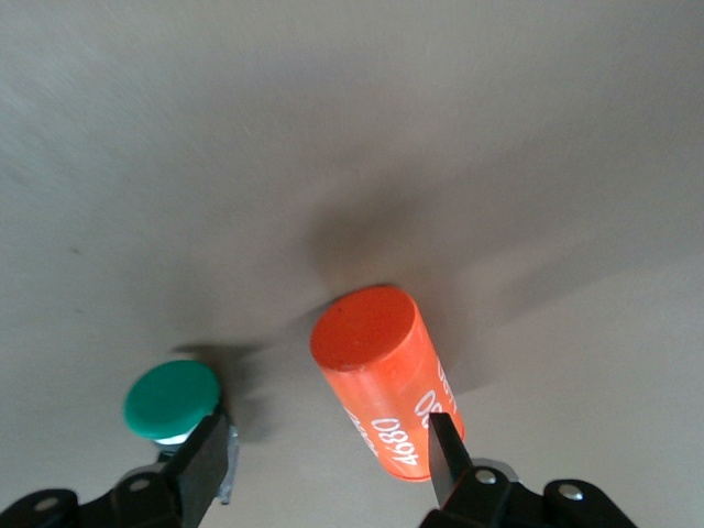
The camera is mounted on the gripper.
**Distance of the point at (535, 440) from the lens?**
25.1 centimeters.

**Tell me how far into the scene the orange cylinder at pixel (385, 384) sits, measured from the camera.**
15.7 centimeters.

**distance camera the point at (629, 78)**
14.2 centimeters.

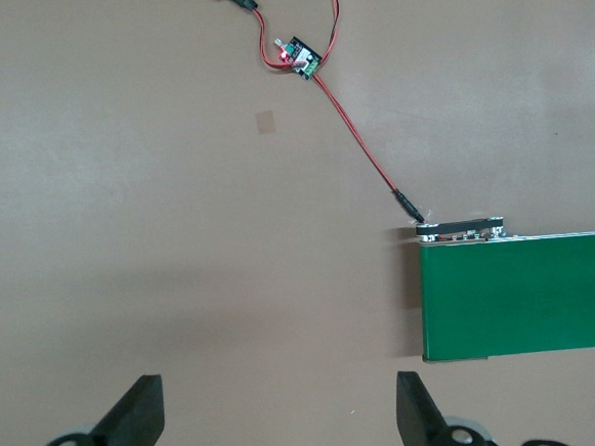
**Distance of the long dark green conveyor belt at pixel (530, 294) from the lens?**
48.9 centimeters.

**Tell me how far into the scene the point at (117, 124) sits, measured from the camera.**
55.1 centimeters.

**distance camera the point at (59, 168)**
55.7 centimeters.

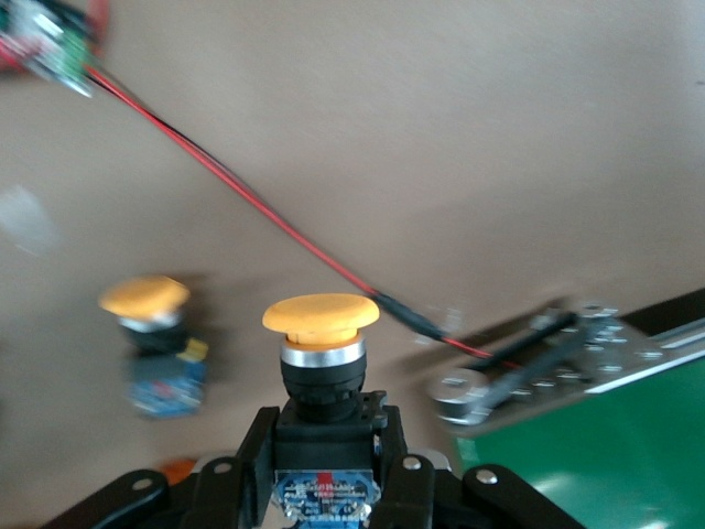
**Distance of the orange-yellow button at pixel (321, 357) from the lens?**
13.1 centimeters.

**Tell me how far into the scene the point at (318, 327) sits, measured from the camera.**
13.1 centimeters.

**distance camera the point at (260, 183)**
24.4 centimeters.

